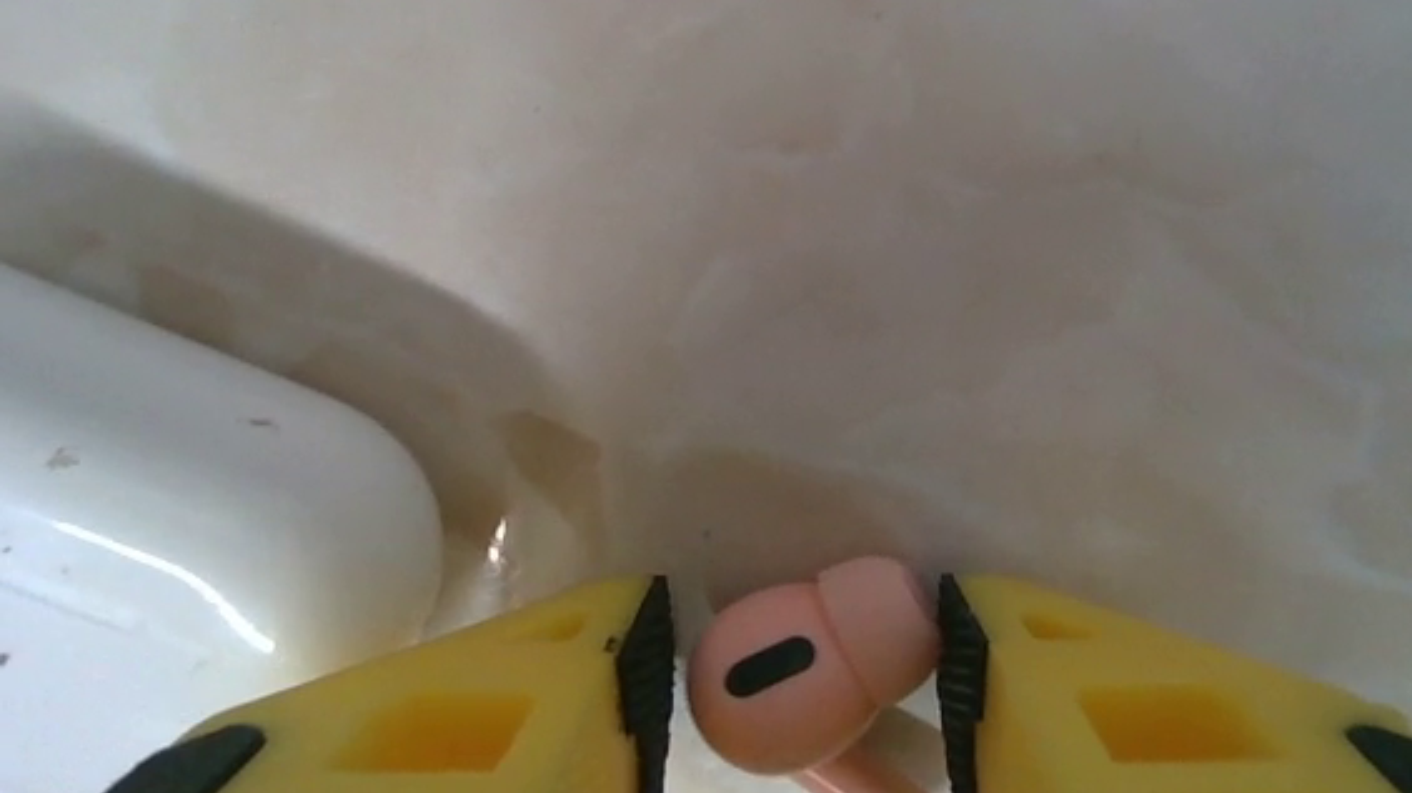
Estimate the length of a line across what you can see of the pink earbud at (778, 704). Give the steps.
Actual span ≈ 1.9 cm
Opposite edges: (693, 708), (903, 700)
Span in the image = √((903 − 693)² + (708 − 700)²) = 210 px
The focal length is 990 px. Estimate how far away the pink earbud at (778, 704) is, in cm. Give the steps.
Depth = focal length × actual span ÷ span in the image = 990 × 1.9 ÷ 210 = 9.0 cm
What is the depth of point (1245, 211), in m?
0.084
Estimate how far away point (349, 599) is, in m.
0.077
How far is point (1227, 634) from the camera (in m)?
0.093
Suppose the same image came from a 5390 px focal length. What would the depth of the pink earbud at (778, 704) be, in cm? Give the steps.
Depth = focal length × actual span ÷ span in the image = 5390 × 1.9 ÷ 210 = 48.8 cm
